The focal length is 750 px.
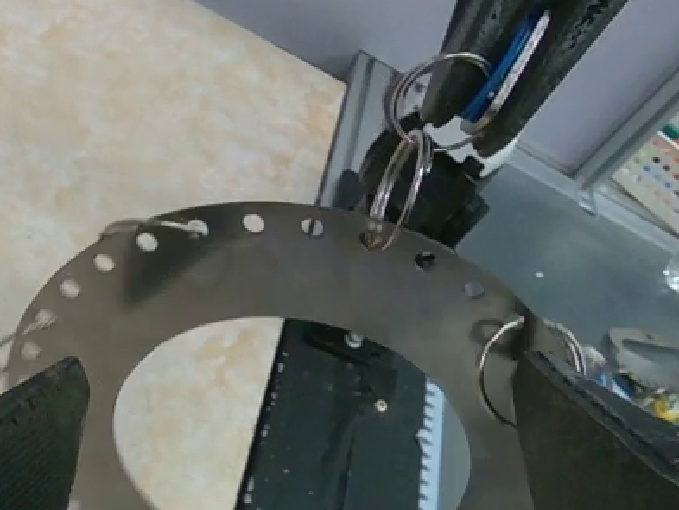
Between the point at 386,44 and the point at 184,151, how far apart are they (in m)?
0.313

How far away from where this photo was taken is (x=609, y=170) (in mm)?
854

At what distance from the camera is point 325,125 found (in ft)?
2.329

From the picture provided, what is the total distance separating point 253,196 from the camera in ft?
1.967

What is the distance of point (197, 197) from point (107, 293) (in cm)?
42.5

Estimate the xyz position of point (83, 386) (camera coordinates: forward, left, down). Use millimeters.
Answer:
(139, 49, 25)

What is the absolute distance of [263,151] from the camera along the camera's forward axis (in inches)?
25.22

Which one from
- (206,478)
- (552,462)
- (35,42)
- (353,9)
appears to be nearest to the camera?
(552,462)

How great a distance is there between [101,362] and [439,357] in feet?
0.231

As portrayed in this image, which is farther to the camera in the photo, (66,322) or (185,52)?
(185,52)

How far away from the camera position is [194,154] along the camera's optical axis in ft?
1.952

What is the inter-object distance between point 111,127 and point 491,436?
48.1cm

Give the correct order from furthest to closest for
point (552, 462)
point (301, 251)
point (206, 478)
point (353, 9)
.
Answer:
point (353, 9) > point (206, 478) > point (301, 251) > point (552, 462)

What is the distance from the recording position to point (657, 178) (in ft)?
2.952

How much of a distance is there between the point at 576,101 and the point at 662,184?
16.8 cm

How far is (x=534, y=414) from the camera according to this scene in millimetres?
132

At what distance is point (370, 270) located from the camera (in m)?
0.145

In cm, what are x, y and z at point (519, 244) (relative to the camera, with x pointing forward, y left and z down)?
(73.8, -17.4, -1.0)

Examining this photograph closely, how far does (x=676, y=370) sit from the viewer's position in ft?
2.340

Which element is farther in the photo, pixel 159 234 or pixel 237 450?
pixel 237 450

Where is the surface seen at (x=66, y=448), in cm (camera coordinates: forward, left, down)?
(12.8, 4.8, 3.4)

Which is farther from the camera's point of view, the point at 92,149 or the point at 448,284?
the point at 92,149

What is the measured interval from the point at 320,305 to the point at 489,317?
0.033 metres
